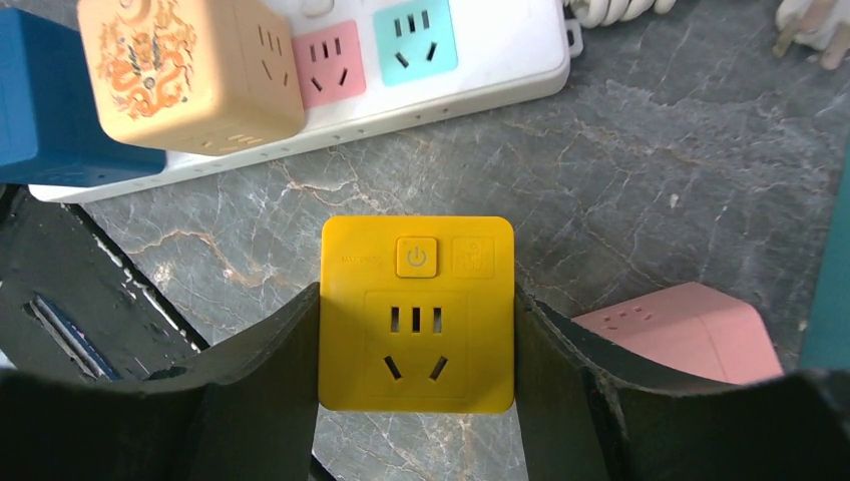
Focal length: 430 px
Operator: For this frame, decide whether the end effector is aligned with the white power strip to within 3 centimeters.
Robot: Nope.
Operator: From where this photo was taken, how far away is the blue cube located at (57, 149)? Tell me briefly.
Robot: Its depth is about 17.2 centimeters.
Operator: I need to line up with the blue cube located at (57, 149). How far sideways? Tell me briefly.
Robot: 14.4 centimeters left.
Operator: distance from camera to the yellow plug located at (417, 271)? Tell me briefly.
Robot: That's 12.9 centimeters.
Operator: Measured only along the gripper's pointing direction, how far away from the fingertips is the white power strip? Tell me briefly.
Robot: 8.2 centimeters in the pointing direction.
